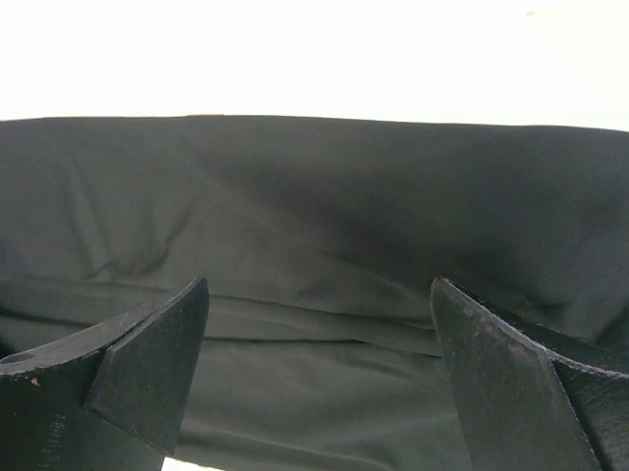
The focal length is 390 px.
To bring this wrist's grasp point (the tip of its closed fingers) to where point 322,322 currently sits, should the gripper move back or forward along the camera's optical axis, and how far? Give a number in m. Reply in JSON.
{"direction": "forward", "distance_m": 0.041}

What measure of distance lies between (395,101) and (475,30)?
1.31 inches

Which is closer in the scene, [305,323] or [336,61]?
[336,61]

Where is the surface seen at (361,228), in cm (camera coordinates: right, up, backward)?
(1.6, 0.6, -16.4)

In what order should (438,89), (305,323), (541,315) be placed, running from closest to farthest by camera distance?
(438,89) < (541,315) < (305,323)

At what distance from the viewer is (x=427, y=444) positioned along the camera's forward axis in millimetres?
202

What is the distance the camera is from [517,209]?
0.142m

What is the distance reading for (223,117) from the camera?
0.534 feet

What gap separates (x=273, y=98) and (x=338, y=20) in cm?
3.8

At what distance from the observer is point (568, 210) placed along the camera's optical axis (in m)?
0.137

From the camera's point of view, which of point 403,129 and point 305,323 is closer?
point 403,129

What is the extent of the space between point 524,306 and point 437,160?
0.070m

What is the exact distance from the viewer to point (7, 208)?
0.739 feet

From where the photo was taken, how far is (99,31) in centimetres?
16.4

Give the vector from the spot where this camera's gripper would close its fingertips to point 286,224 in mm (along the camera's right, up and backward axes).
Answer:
(-15, 26, -25)

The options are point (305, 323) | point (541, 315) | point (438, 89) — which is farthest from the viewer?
point (305, 323)

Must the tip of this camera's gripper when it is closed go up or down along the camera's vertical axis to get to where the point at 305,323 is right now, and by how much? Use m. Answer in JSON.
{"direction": "down", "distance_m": 0.023}

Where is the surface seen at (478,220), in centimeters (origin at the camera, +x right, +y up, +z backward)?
(6.0, 0.8, -14.8)

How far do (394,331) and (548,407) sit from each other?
0.107 m

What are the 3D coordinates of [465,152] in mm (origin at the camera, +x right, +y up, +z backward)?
(52, 33, -141)

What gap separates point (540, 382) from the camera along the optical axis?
0.250 feet

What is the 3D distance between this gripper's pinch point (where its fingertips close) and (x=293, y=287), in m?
0.040

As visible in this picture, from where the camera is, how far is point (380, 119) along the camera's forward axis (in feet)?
0.475

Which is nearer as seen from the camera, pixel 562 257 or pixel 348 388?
pixel 562 257

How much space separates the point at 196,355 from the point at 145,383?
0.129ft

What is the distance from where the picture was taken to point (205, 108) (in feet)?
0.536

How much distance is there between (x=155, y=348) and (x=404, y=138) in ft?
0.360
